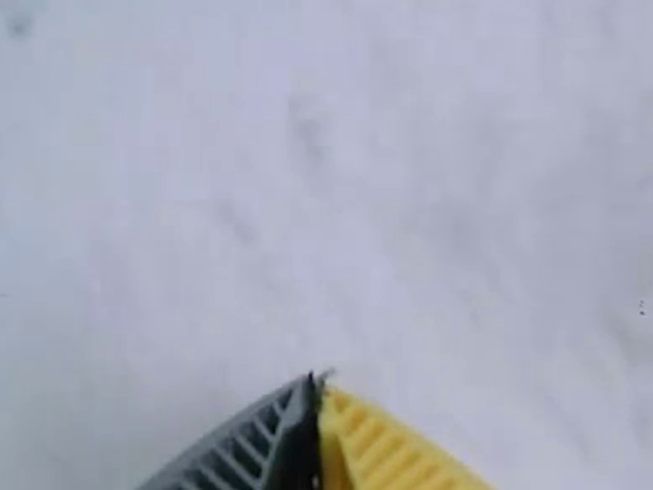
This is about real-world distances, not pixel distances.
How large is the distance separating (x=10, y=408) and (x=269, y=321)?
8.5cm

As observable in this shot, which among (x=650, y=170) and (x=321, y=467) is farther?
(x=650, y=170)

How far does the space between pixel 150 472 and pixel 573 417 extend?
0.376 ft

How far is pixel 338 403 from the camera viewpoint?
123 millimetres

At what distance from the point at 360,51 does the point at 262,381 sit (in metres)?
0.104

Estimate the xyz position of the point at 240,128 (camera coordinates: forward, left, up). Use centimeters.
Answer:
(23.9, 2.6, 3.6)

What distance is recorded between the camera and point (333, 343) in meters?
0.206

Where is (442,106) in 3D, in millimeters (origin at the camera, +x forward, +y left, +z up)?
(219, -33, 40)

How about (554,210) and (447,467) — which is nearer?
(447,467)

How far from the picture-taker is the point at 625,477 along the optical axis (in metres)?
0.171

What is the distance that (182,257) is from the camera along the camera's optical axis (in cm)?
23.0

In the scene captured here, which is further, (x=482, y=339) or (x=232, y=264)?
(x=232, y=264)

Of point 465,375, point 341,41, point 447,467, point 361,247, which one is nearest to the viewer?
point 447,467

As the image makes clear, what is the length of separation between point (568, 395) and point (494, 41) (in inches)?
4.08

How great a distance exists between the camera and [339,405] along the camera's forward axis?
4.85 inches

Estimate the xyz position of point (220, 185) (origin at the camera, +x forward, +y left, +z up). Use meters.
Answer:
(0.234, 0.032, 0.018)

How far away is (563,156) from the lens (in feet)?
0.663

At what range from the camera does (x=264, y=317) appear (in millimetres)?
215

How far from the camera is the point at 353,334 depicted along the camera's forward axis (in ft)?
0.671

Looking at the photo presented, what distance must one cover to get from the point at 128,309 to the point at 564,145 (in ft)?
0.442

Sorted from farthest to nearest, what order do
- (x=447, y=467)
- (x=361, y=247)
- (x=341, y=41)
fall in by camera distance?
(x=341, y=41) → (x=361, y=247) → (x=447, y=467)

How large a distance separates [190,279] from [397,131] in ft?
0.245

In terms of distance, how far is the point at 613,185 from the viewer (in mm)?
195
